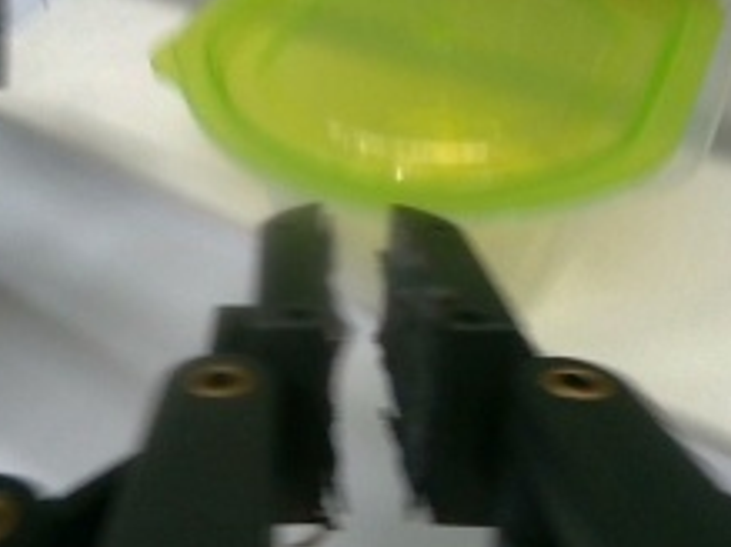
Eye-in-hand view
Query: I need the depth offset of point 61,81 relative to point 432,288, please. Answer in cm. Number only.
Result: 16.2
Query: What's the camera depth reading for point 81,441? Answer in cm. Number only.
Result: 18.1
Query: Is it point 438,328 or point 25,221 that's farther from the camera?
Result: point 25,221
Query: Is point 292,85 nearer to the camera than point 549,251, or the other way round?
Result: point 292,85
